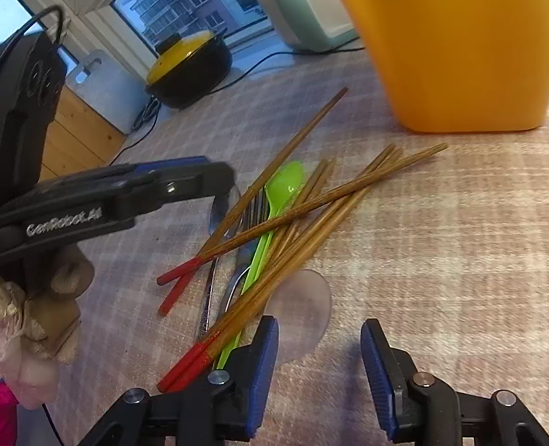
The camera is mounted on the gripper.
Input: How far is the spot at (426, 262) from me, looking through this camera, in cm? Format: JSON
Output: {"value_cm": 12.8}
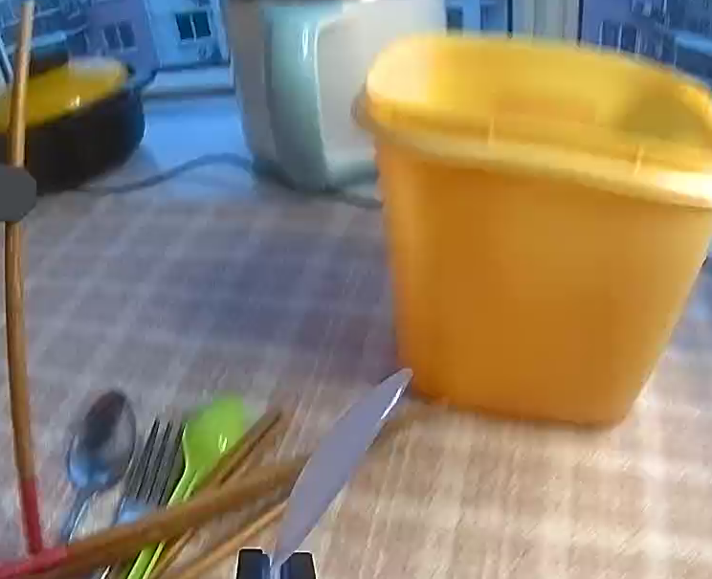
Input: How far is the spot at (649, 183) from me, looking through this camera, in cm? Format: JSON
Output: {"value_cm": 16.1}
